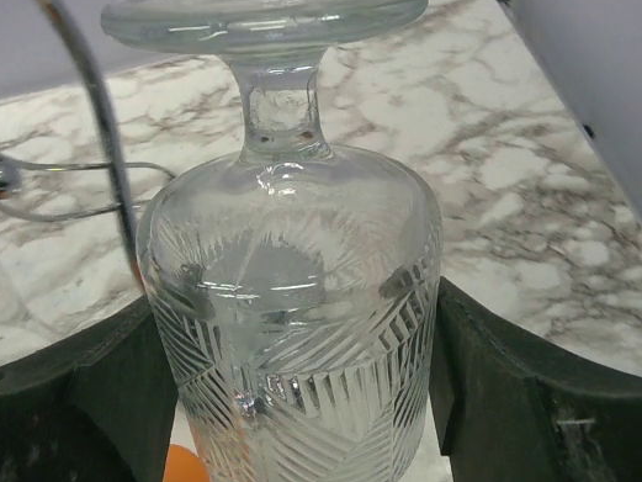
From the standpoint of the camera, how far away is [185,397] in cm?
11.7

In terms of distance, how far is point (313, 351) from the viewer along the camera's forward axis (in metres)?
0.096

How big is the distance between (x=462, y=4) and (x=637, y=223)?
31.9 centimetres

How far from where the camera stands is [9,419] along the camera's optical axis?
6.5cm

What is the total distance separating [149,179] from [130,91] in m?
0.151

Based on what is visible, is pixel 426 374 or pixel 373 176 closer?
pixel 373 176

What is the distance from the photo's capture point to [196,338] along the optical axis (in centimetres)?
9.8

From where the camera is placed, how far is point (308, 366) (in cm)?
9.8

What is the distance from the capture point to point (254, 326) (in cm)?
9.2

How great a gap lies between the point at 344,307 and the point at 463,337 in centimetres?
3.3

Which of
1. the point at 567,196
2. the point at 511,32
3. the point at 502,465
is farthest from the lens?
the point at 511,32

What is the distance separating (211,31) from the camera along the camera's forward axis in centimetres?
7.7

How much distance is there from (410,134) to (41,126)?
0.426 meters

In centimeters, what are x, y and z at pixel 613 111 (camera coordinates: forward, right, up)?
(41.6, 25.9, 11.5)

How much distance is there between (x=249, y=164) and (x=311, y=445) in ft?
0.210

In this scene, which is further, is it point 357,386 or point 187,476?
point 187,476

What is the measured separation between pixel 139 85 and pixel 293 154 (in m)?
0.534

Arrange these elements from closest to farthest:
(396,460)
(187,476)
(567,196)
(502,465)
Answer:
(502,465) < (396,460) < (187,476) < (567,196)

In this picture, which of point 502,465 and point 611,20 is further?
point 611,20

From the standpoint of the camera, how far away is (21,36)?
549 mm

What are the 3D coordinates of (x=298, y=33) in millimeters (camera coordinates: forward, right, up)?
(79, -4, 34)

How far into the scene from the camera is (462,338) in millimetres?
110

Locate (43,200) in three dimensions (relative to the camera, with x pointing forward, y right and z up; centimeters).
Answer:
(49.2, -28.2, 4.1)
